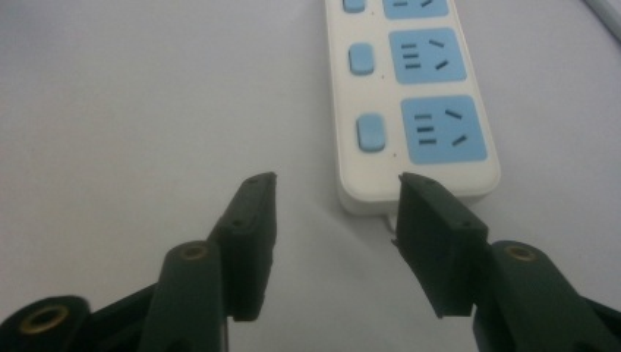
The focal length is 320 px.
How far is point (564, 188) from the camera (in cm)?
16.3
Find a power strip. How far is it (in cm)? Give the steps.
Location: (410, 94)
Edge pixels: (334, 116), (484, 105)
Size in the image = sqrt((484 - 334)^2 + (116 - 105)^2) = 150 px
Actual size ≈ 7.1 cm
Depth = focal length * actual size / size in the image = 320 * 7.1 / 150 = 15.1 cm
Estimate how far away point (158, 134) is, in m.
0.187
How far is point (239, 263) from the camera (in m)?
0.071
